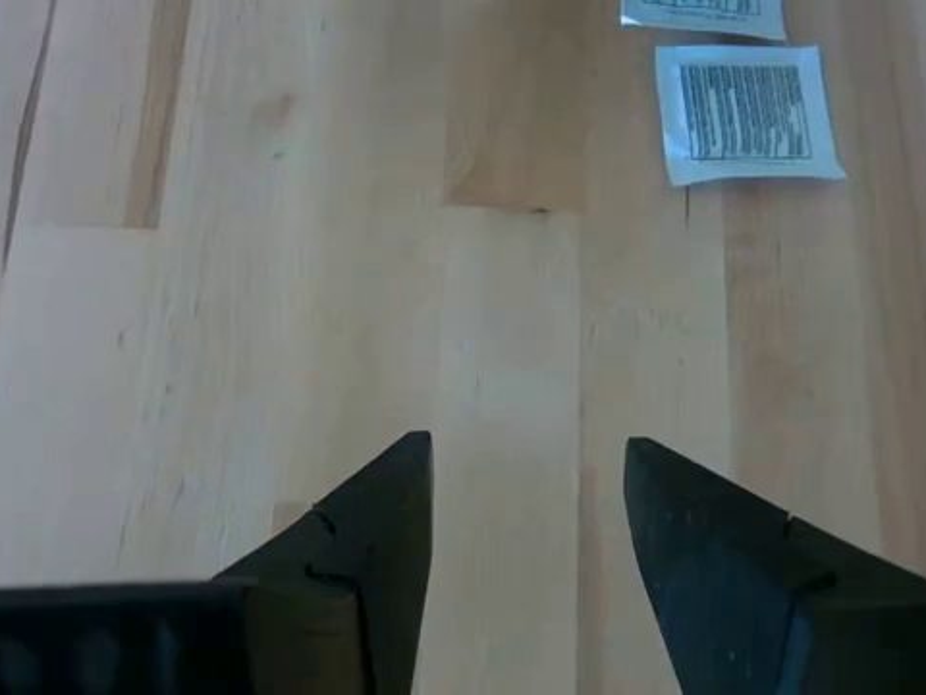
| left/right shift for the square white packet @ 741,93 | 7.6 cm right |
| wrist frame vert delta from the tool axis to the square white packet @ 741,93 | 6.6 cm up |
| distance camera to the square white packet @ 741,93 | 20.6 cm |
